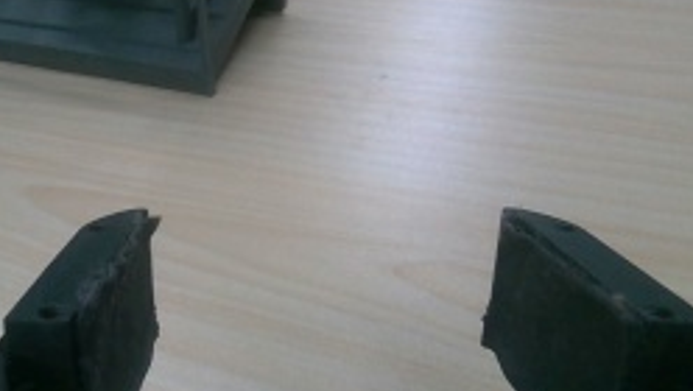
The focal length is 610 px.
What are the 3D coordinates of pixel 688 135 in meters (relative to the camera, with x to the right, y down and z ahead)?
(0.136, -0.024, 0.264)

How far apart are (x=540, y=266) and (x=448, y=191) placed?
145 mm

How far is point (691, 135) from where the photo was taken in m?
0.264

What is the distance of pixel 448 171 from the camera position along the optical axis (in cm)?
24.4

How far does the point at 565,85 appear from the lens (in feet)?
0.957

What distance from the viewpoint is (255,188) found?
0.234 m

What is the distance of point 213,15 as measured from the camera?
0.941 ft

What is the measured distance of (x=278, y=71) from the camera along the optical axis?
11.78 inches

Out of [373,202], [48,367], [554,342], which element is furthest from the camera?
[373,202]

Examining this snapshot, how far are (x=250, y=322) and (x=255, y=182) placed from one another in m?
0.068

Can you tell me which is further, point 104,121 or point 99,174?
point 104,121

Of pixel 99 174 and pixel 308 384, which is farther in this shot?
pixel 99 174

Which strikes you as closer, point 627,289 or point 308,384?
point 627,289

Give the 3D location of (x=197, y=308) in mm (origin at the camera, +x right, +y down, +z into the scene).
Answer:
(-48, 36, 190)

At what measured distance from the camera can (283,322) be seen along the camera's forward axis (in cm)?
18.7

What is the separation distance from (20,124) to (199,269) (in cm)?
13.2

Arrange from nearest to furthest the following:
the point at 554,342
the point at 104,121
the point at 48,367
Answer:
1. the point at 48,367
2. the point at 554,342
3. the point at 104,121

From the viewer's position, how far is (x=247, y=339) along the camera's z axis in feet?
0.595

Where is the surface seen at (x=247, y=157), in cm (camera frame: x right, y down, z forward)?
(-4.1, -1.5, 24.8)

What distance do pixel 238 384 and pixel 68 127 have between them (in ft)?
0.520

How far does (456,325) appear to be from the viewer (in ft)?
0.620

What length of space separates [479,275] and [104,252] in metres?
0.145
